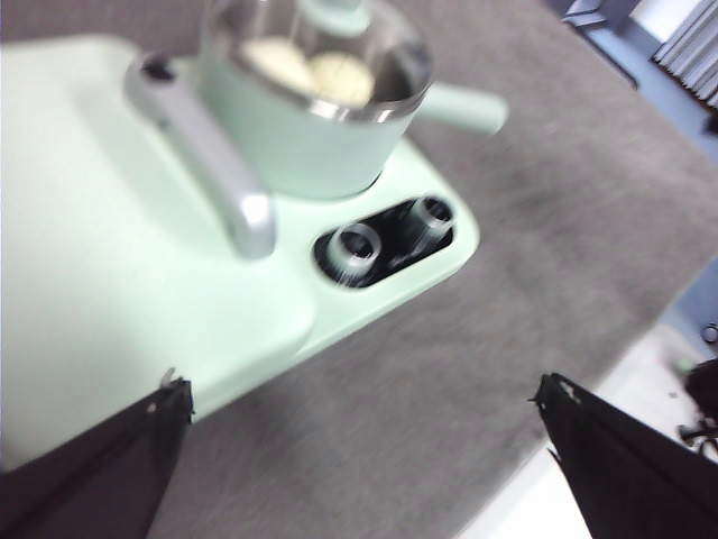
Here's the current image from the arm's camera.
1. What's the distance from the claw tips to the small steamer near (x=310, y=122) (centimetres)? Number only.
22.1
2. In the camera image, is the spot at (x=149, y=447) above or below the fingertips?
below
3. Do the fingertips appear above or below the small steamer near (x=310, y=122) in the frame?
below
